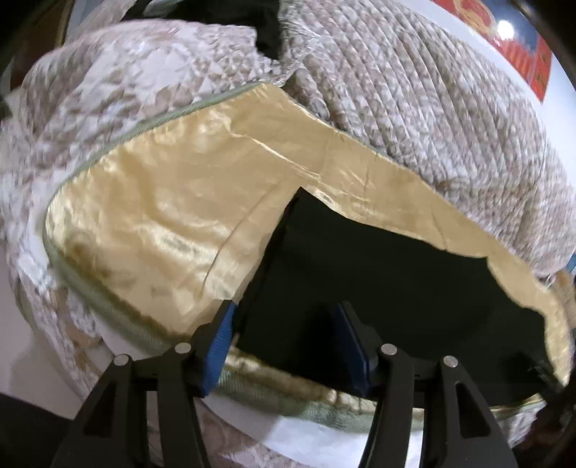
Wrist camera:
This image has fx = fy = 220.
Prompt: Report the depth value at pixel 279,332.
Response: 11.1 cm

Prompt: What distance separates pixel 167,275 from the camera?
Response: 11.0 cm

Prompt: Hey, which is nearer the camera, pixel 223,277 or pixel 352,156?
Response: Pixel 223,277

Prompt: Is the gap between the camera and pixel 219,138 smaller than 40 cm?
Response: Yep

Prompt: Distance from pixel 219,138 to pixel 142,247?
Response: 16.4 cm

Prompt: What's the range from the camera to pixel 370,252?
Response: 18.4 cm

